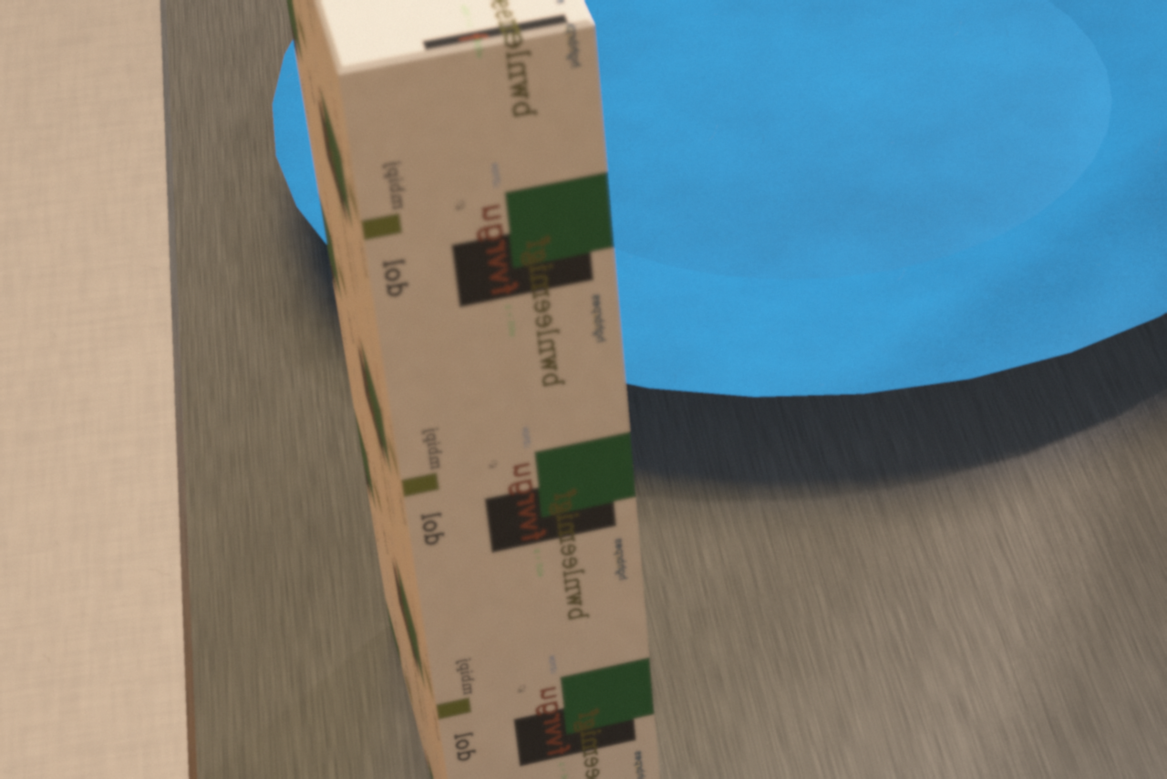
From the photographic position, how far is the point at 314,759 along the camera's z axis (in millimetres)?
546

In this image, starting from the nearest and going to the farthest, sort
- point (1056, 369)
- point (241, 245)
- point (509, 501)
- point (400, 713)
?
point (509, 501)
point (400, 713)
point (1056, 369)
point (241, 245)

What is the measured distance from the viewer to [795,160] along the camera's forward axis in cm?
68.5

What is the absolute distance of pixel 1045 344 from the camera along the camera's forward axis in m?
0.605

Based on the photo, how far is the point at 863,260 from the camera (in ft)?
2.136

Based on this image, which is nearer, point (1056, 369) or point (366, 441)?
point (366, 441)

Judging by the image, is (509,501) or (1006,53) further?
(1006,53)

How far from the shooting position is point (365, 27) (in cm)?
40.3

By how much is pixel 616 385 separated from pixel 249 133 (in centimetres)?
30.0

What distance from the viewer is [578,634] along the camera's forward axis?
0.472 m

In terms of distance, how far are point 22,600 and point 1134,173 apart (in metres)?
1.395

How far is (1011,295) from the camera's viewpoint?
2.050ft

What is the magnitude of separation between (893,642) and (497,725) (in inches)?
4.31

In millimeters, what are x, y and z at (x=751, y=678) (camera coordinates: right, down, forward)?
(33, 57, 554)

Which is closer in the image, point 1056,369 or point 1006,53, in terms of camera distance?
point 1056,369

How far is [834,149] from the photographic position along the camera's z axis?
0.687 metres

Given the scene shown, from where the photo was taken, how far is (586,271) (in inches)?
16.78

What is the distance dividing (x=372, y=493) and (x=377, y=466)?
3.8 cm

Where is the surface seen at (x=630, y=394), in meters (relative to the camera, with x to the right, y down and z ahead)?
(0.010, 0.001, 0.626)

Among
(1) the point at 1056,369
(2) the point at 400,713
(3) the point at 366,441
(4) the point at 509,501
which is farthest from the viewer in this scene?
(1) the point at 1056,369

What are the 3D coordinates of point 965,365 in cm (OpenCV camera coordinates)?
(8.2, -0.5, 60.1)

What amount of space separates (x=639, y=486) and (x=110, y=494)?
4.811 ft

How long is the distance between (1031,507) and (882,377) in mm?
43
